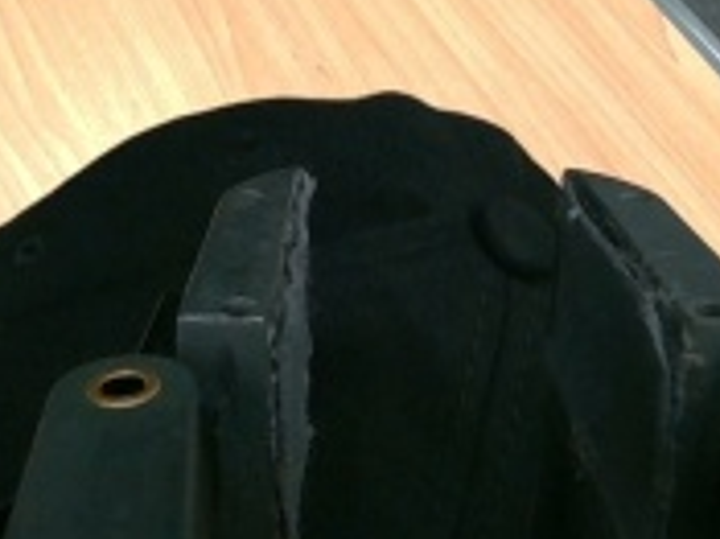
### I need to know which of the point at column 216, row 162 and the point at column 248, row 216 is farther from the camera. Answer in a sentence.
The point at column 216, row 162 is further.

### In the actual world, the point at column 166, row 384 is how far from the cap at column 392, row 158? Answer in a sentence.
I get 0.109 m.

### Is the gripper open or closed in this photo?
Open.

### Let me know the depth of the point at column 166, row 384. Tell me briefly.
Approximately 0.070 m.

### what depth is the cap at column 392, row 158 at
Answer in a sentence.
The camera is 0.173 m from the cap at column 392, row 158.

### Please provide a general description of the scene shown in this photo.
A black fabric cap with a round button on its crown rests on a light wood-grain surface. Dark gripper fingers with worn inner padding extend into the view from the lower part of the image. A dark part with a brass-coloured ring around a hole is visible at the lower left.

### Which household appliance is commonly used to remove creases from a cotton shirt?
An iron.

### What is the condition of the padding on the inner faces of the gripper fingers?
Worn, with ragged edges.

